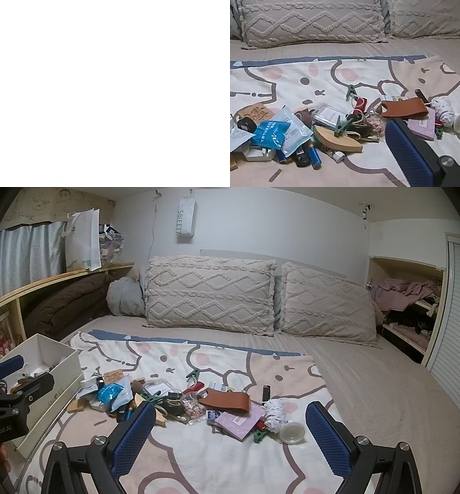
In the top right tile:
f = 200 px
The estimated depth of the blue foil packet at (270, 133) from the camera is 0.338 m.
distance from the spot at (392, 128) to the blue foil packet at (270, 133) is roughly 0.285 m
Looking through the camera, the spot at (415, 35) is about 0.958 m away.
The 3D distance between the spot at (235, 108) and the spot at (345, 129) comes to 0.272 m.
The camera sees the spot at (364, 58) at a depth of 0.621 m.
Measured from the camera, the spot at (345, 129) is 0.371 m away.
